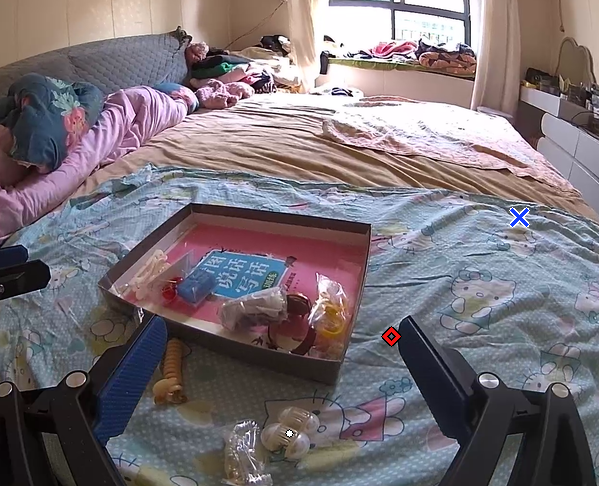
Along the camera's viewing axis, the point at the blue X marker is 45.6 centimeters out.
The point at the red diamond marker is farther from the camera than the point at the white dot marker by 9.4 centimeters.
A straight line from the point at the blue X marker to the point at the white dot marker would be 54.6 centimeters long.
